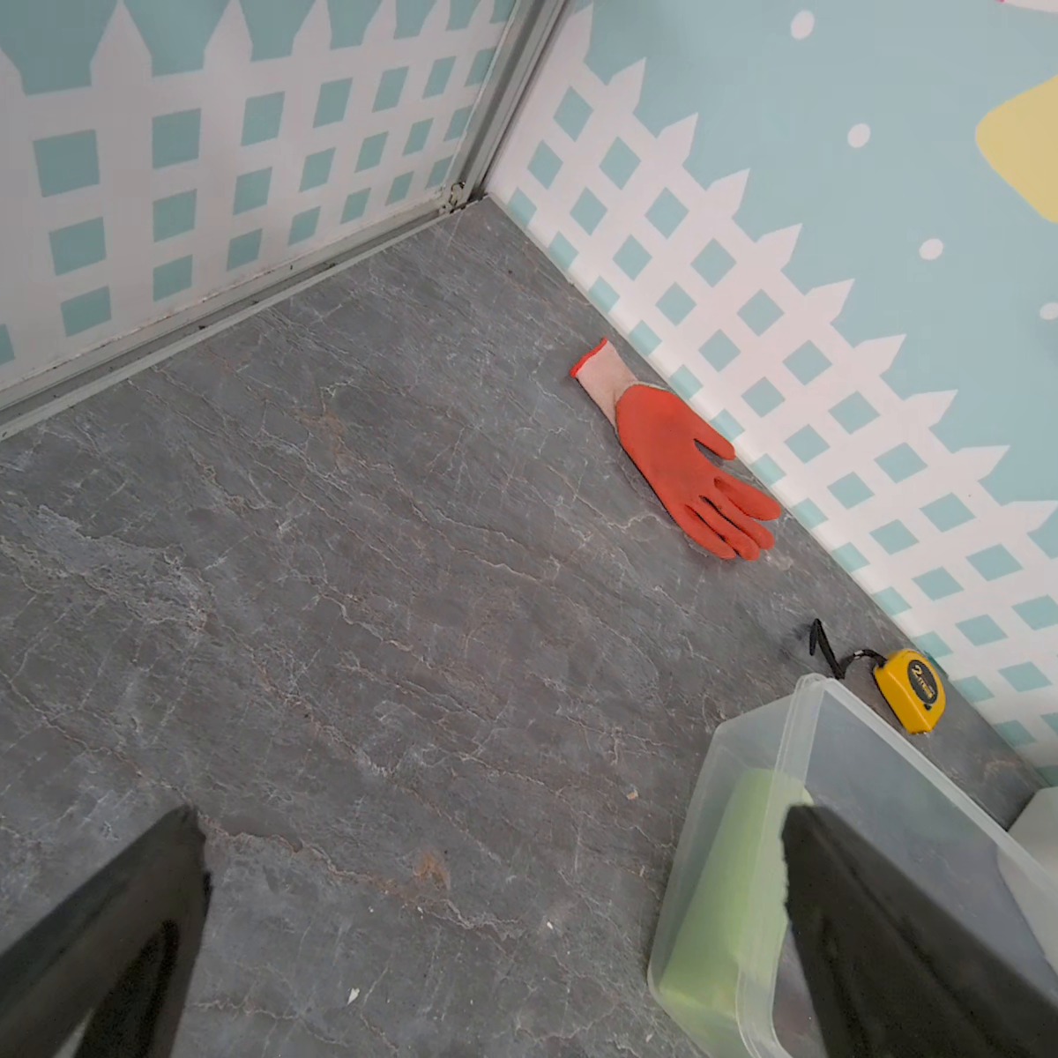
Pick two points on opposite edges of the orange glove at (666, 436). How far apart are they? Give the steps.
Real size: about 22.0 cm
Opposite edges: (596, 348), (759, 554)
Apparent size = sqrt((759 - 596)^2 + (554 - 348)^2) = 263 px
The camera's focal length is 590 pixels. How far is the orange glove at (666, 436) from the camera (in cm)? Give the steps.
Depth = focal length * real size / apparent size = 590 * 22.0 / 263 = 49.4 cm
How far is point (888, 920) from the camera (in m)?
0.071
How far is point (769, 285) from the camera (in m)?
0.527
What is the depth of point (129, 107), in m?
0.294
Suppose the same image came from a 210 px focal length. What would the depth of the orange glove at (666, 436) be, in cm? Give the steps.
Depth = focal length * real size / apparent size = 210 * 22.0 / 263 = 17.6 cm
